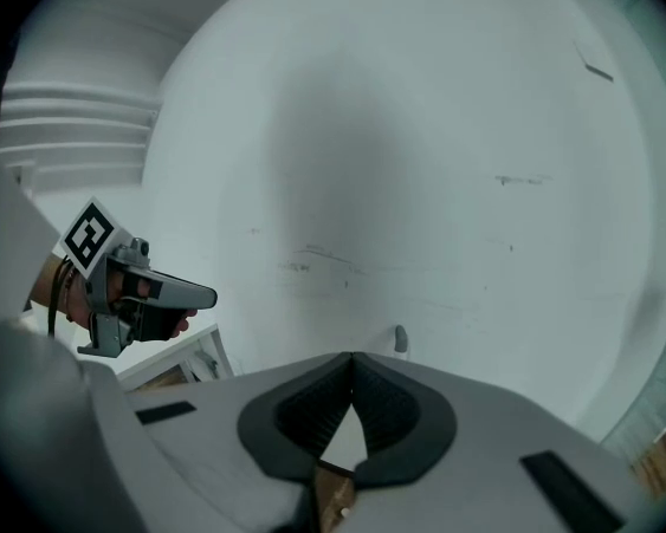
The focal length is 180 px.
Query: Given the spot at pixel (445,290) and the spot at pixel (234,203), return the one farther from the camera.
Result: spot at pixel (234,203)
Query: What is the distance between the camera and the spot at pixel (369,325)? Measure in cm. A rough figure will do. Just the number.
Result: 32
Query: How far does the camera sit from the spot at pixel (431,301)? Measure in cm. A rough figure will do. Just the number.
Result: 26
Query: Which is further into the scene, the spot at pixel (292,307) or the spot at pixel (399,306)?
Result: spot at pixel (292,307)
Query: Where along the depth axis is the spot at pixel (329,326), counting from the camera? Measure in cm. A rough figure will do. Just the number.
Result: 36
